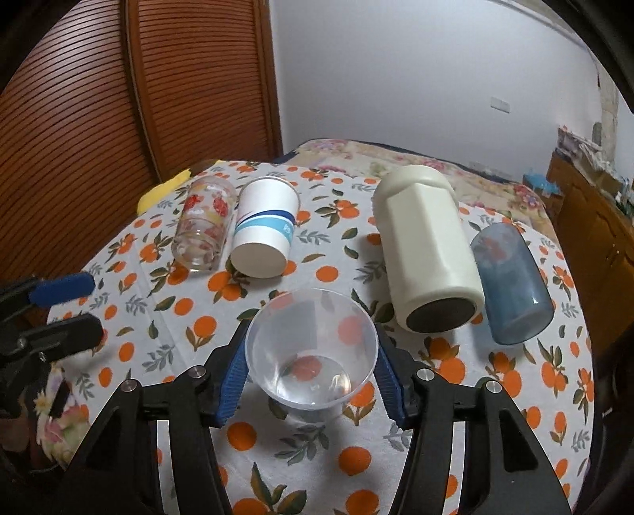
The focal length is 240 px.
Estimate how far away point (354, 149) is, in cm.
117.7
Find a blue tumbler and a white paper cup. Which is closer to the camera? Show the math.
Blue tumbler: at (518, 303), depth ≈ 13.4 cm
White paper cup: at (267, 203), depth ≈ 21.9 cm
Compare the depths: 13.4 < 21.9
Closer to the camera: blue tumbler
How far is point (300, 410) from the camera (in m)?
0.083
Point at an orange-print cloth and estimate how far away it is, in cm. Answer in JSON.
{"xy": [163, 315], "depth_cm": 20.1}
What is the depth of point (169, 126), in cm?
66.4
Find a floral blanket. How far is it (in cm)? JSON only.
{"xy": [351, 158], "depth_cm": 109.7}
